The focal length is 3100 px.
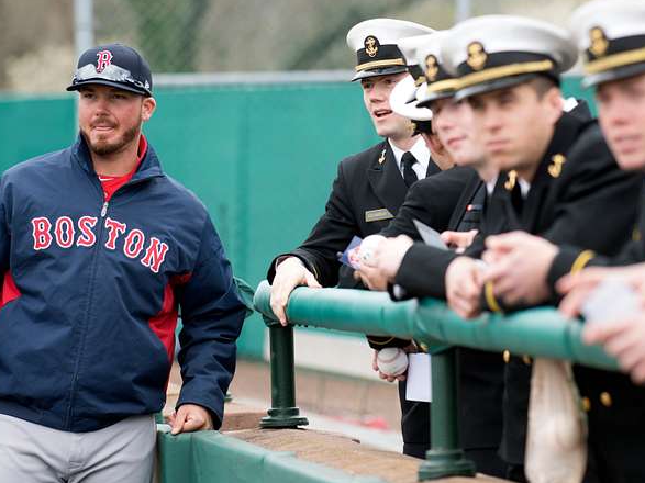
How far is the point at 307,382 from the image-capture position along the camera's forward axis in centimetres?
1707

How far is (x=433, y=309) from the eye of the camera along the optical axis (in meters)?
6.41

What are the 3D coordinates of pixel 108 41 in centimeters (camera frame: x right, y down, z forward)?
(-127, -119, 1846)

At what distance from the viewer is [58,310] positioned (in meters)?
8.60

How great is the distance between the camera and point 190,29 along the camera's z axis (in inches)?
727

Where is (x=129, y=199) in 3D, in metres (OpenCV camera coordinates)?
(-0.56, -0.12, 8.96)

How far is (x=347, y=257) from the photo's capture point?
7678 millimetres

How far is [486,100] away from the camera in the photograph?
6396mm

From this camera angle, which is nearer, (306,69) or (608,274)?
(608,274)

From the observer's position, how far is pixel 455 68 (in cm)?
645

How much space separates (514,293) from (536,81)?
2.63ft

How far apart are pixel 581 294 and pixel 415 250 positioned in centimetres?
137

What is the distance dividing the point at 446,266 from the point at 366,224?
3.56m

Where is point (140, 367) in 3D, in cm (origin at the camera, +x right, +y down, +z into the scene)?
(-51, 35, 869)

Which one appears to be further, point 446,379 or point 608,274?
point 446,379

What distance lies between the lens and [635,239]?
585 centimetres

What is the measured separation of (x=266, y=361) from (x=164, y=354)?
28.9ft

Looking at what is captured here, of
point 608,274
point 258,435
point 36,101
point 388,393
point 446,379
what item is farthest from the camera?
point 36,101

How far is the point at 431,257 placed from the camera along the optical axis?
6.37 meters

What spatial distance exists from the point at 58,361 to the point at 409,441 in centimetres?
121

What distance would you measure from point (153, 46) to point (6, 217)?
32.3ft

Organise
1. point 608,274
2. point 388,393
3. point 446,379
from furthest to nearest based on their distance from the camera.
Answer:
point 388,393 → point 446,379 → point 608,274
